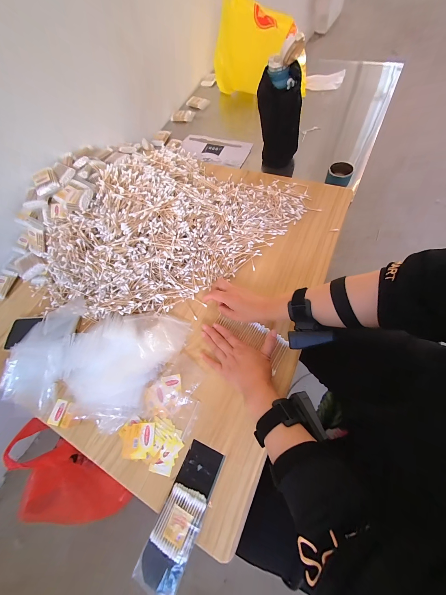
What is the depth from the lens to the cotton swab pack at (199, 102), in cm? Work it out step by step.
Opposite edges: (187, 100), (208, 106)
Real span parallel to the image plane ≈ 9.4 cm
Apparent span = √((208 − 187)² + (106 − 100)²) = 22 px
Focal length ≈ 210 px
Distance from the camera = focal length × real span ÷ apparent span = 210 × 9.4 ÷ 22 = 89.7 cm
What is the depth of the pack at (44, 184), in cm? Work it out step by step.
Opposite edges: (41, 170), (50, 196)
Real span parallel to the image plane ≈ 7.0 cm
Apparent span = √((50 − 41)² + (196 − 170)²) = 28 px
Distance from the camera = focal length × real span ÷ apparent span = 210 × 7.0 ÷ 28 = 52.5 cm
